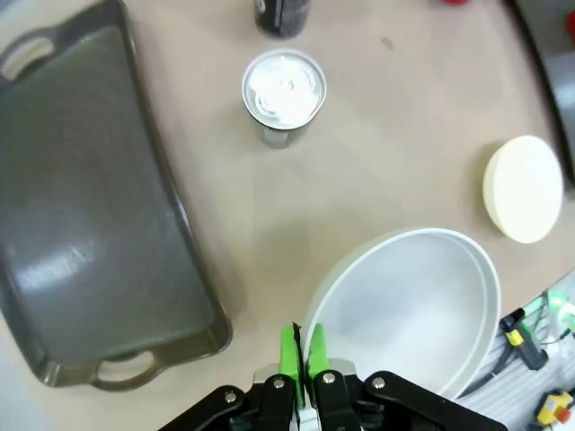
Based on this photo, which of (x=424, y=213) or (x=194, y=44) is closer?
(x=194, y=44)

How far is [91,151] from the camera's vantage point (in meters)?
0.256

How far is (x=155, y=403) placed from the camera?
1.029 feet

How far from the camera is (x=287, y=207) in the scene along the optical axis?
0.304 meters

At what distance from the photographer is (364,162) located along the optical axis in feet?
1.020

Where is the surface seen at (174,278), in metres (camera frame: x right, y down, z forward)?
(-0.098, 0.052, 0.290)

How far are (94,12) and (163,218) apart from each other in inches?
8.63

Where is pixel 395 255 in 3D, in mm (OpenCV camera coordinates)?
(57, 16, 155)

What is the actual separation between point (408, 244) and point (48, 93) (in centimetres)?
32.0

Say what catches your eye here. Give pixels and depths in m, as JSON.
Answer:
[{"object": "white bowl", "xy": [410, 305], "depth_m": 0.164}]

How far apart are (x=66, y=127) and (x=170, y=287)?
18.1cm

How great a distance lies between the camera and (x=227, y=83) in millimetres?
272

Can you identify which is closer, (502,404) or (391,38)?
(391,38)

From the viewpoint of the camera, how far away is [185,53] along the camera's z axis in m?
0.259

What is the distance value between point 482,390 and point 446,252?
19.40 inches

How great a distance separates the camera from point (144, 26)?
0.246 meters

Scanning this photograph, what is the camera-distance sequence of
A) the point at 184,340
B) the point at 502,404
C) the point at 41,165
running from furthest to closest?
the point at 502,404 > the point at 184,340 > the point at 41,165

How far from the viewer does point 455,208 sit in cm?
33.6
